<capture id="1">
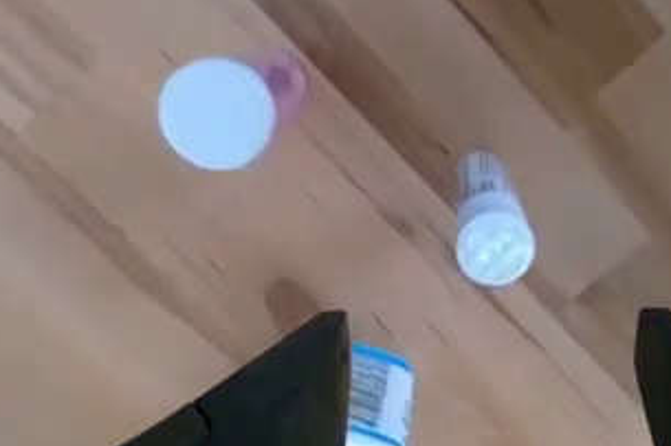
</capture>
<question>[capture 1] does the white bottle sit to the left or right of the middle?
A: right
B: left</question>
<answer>A: right</answer>
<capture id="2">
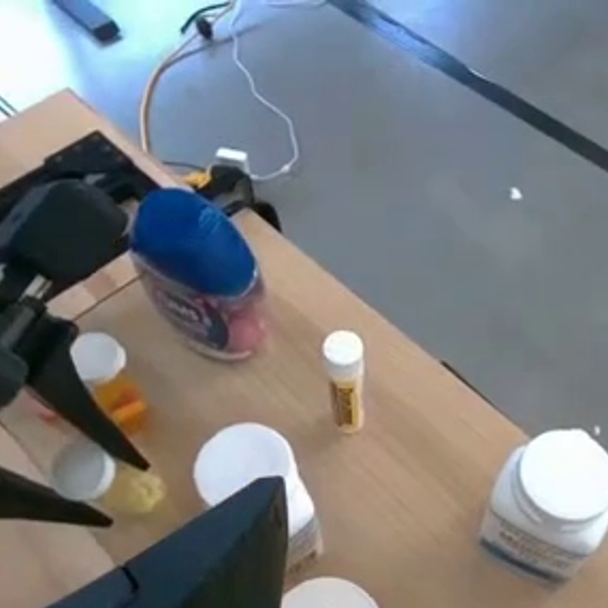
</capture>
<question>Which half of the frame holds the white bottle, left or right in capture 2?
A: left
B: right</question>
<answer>B: right</answer>
